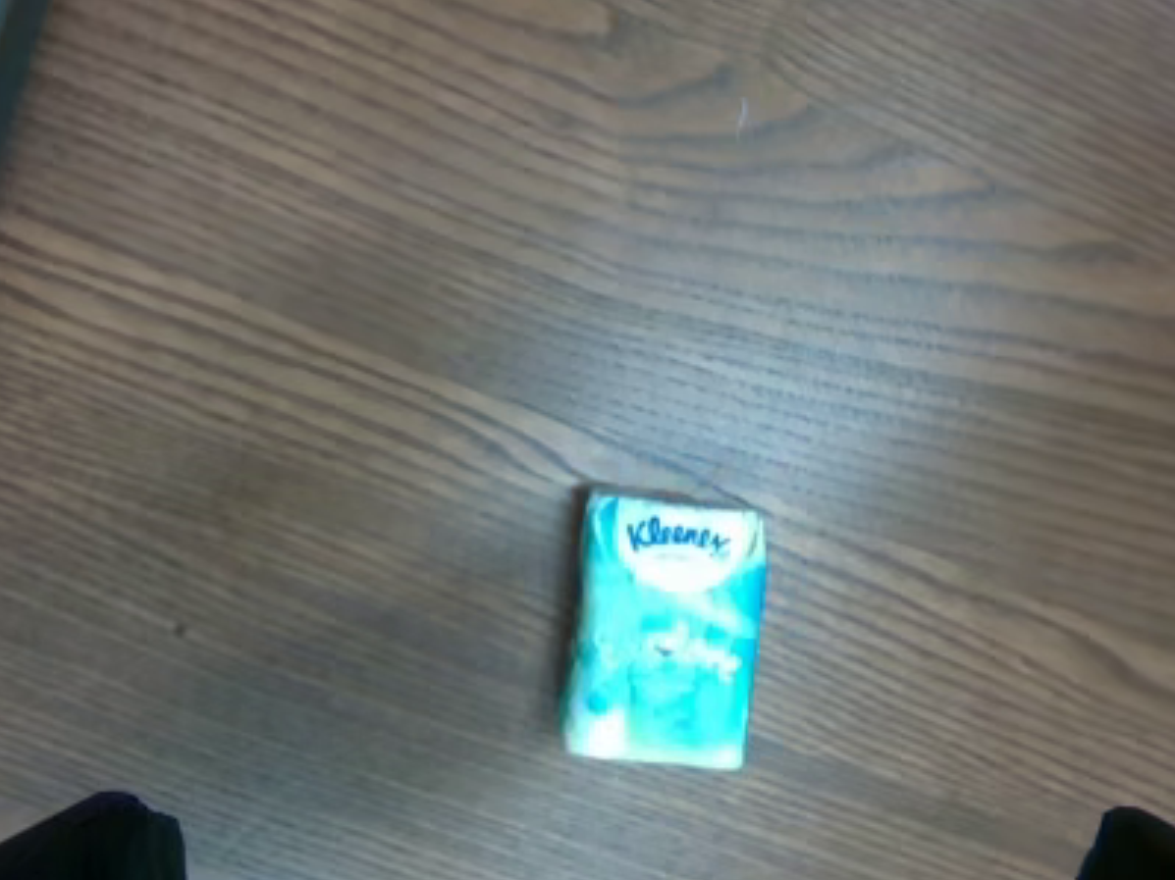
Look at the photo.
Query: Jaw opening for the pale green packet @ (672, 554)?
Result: ~5.0 cm
